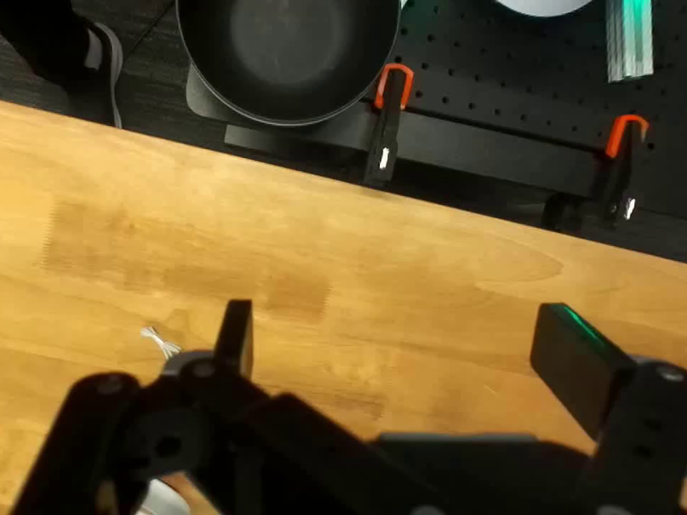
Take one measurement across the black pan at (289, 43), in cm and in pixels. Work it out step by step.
Actual size ≈ 19.0 cm
Edges: (189, 63), (385, 63)
Size in the image = 385 - 189 = 196 px
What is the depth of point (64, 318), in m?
0.50
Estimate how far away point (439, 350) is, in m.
0.53
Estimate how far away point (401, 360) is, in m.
0.53
